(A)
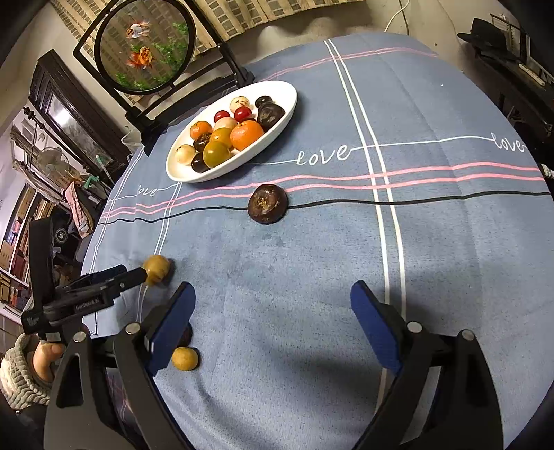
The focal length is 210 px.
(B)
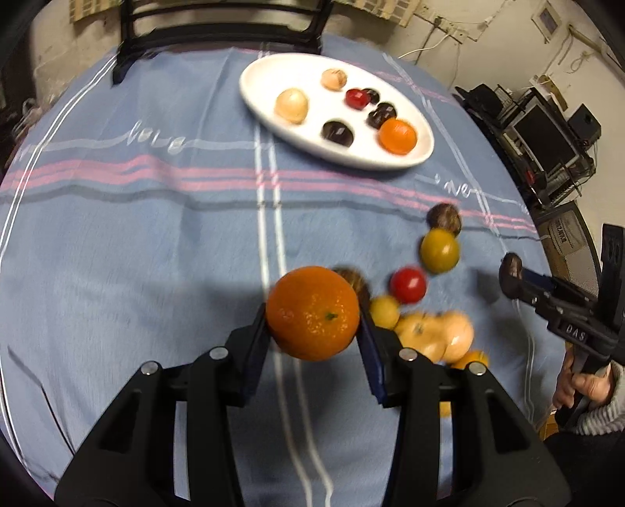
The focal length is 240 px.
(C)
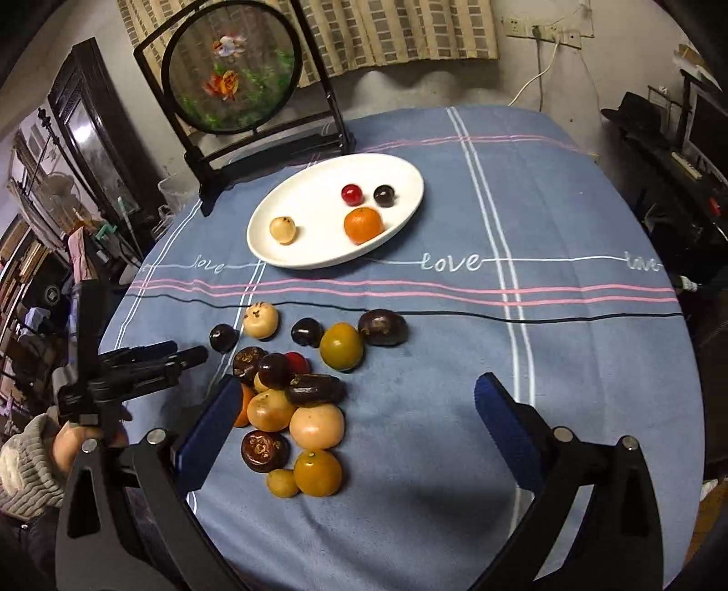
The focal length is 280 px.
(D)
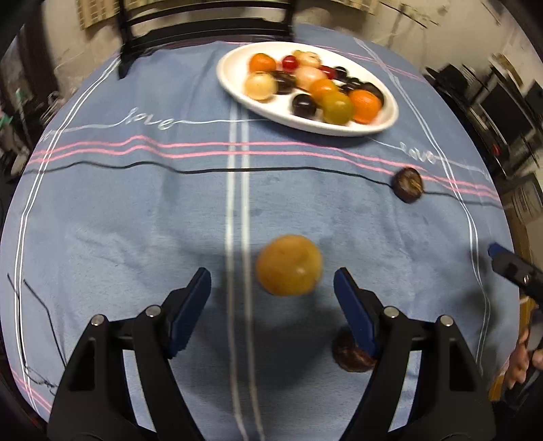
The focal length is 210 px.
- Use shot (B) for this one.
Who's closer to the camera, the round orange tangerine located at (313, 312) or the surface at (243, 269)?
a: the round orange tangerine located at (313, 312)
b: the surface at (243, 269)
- a: the round orange tangerine located at (313, 312)
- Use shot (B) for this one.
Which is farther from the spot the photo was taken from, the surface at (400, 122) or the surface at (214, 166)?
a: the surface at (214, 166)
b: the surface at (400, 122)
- b: the surface at (400, 122)
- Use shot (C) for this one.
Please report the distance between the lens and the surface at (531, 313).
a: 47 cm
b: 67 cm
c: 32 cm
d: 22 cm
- d: 22 cm
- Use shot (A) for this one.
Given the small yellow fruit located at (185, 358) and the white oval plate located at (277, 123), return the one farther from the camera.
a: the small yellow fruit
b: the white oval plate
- b: the white oval plate
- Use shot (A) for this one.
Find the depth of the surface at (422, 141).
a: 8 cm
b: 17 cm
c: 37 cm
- b: 17 cm
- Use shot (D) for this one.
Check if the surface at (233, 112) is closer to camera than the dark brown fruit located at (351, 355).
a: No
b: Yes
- a: No
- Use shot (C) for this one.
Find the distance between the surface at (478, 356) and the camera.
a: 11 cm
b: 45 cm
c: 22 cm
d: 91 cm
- c: 22 cm
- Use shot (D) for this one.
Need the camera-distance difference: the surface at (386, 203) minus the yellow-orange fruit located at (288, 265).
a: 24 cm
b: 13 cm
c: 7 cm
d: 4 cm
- c: 7 cm
